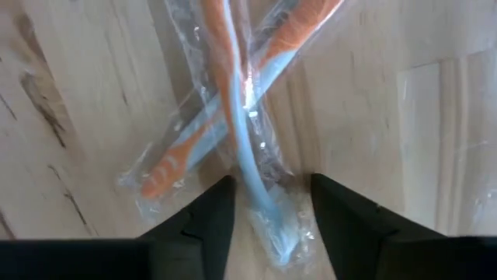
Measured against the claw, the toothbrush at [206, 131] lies left.
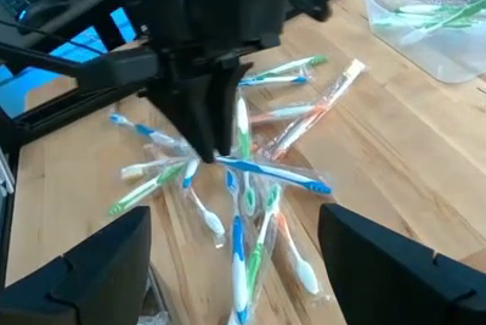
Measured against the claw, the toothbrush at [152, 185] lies left.
